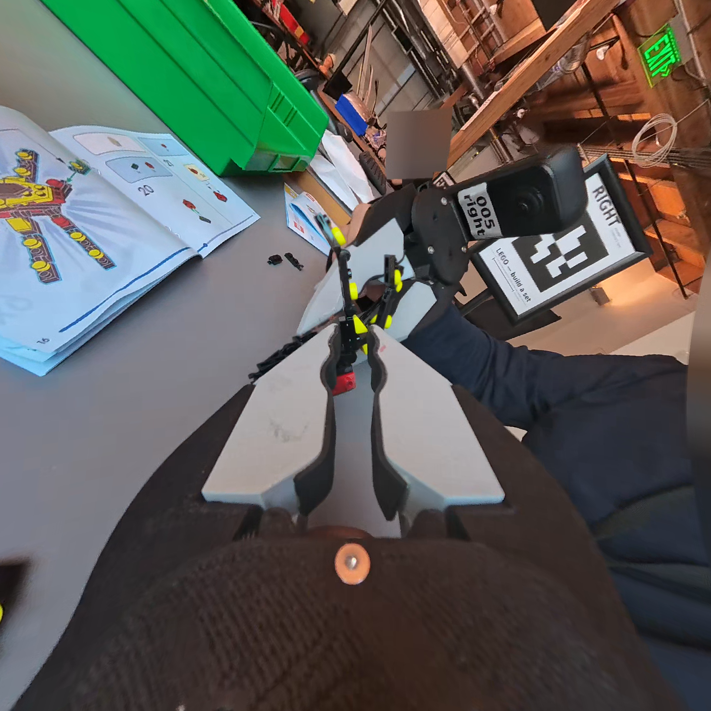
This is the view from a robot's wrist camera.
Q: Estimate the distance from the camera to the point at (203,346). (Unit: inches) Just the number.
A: 6.7
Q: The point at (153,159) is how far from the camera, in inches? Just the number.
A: 9.2
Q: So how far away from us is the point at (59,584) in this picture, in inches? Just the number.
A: 3.4
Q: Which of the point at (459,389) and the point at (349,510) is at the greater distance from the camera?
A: point at (349,510)
